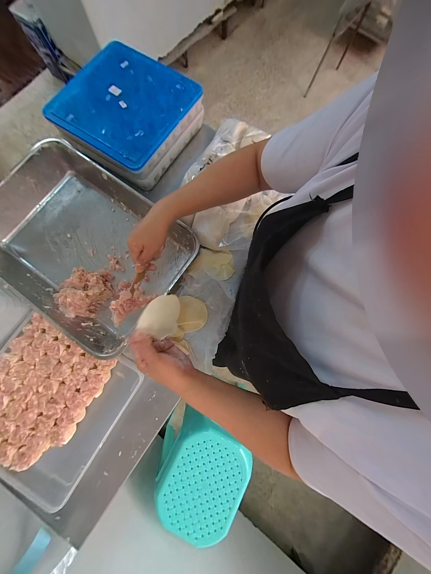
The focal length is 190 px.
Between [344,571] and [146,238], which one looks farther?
[344,571]

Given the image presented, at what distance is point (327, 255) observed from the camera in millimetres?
193

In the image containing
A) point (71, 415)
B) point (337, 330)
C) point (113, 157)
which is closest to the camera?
point (337, 330)

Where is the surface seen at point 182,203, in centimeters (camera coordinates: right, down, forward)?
(-5.8, -14.5, 32.6)

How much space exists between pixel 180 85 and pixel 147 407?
0.809m

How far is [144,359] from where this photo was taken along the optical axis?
300mm

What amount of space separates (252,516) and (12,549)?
1166mm

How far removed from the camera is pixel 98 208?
506 mm

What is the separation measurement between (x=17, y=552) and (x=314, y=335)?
0.747 meters

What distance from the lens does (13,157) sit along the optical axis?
1468mm

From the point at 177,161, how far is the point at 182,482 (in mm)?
995

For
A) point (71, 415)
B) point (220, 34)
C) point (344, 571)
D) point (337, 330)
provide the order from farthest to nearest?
1. point (220, 34)
2. point (344, 571)
3. point (71, 415)
4. point (337, 330)

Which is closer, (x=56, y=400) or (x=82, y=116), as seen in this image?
(x=56, y=400)

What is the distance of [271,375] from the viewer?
21.1 cm

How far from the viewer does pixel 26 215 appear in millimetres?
493

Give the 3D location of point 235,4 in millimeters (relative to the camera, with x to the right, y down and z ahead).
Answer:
(171, -2453, 1630)

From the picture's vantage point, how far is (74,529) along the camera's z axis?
392 mm

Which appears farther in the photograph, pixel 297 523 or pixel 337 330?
pixel 297 523

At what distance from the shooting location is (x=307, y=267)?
209 millimetres

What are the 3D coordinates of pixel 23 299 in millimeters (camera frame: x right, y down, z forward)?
(-401, 27, 393)

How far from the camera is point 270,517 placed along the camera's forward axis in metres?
1.068

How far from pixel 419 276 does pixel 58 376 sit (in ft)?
1.958

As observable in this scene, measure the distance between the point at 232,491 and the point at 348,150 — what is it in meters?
0.916
